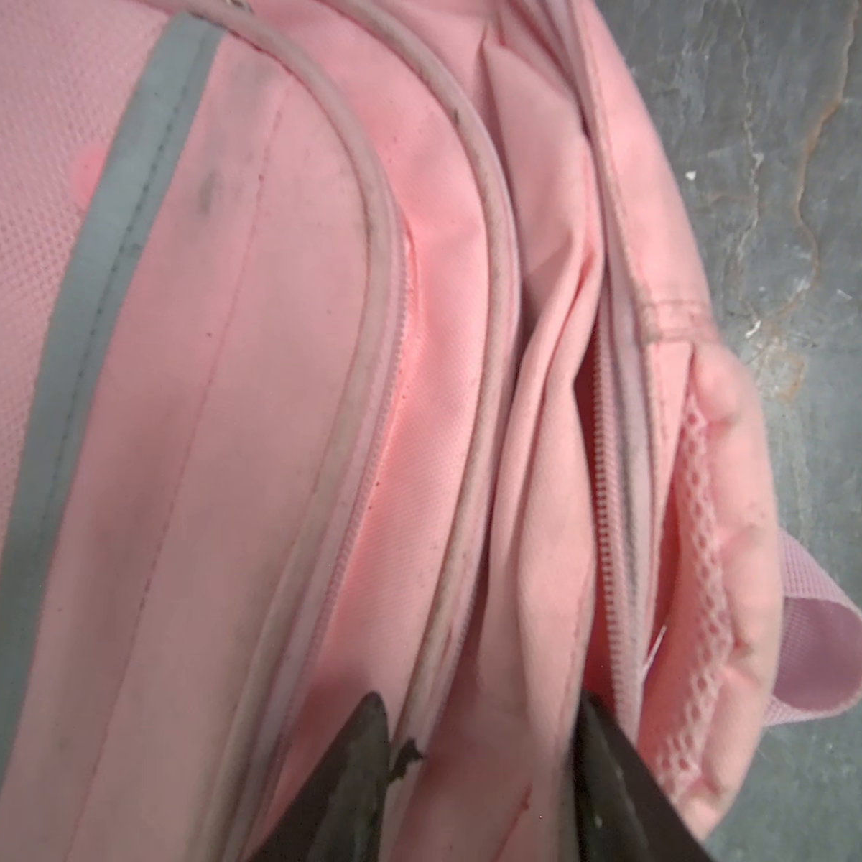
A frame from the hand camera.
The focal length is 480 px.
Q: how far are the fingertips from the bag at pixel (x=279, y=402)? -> That's about 7.0 cm.
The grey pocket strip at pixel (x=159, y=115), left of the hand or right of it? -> Looks like left.
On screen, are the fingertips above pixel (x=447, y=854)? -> Yes.
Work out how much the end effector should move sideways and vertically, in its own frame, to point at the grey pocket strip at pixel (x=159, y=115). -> It's 6.5 cm left and 9.9 cm up in the gripper's frame.
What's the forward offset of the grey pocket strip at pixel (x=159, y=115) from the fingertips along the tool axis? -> Around 5.6 cm forward.
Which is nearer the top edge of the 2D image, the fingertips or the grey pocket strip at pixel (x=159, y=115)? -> The grey pocket strip at pixel (x=159, y=115) is closer to the top edge than the fingertips.
